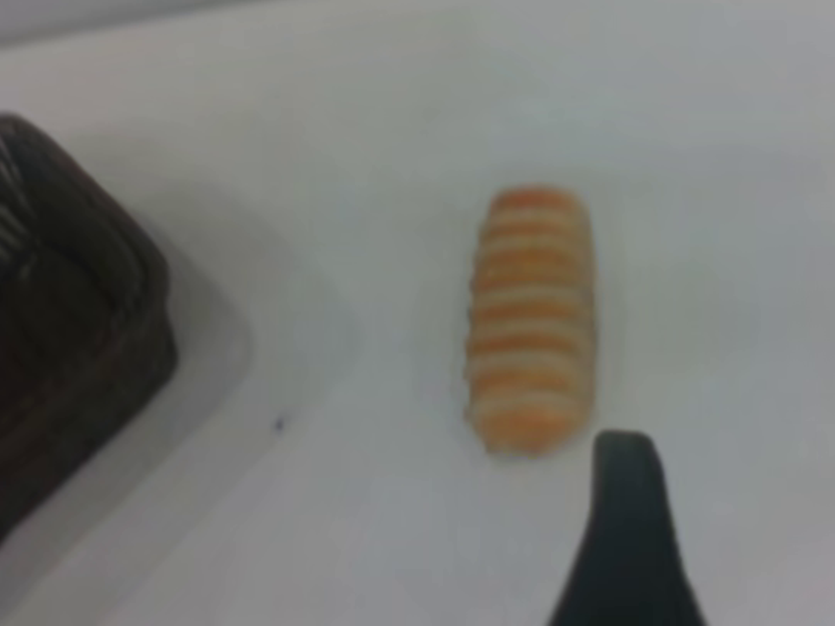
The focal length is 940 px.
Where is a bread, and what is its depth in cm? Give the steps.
Pixel: (533, 336)
Endpoints: (471, 319), (593, 319)
Apparent span = 593 − 471 = 122 px
Actual span ≈ 6.0 cm
Depth = focal length × actual span / apparent span = 940 × 6.0 / 122 = 46.2 cm
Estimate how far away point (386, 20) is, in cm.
63.7
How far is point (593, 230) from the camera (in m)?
0.51
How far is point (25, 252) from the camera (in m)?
0.54
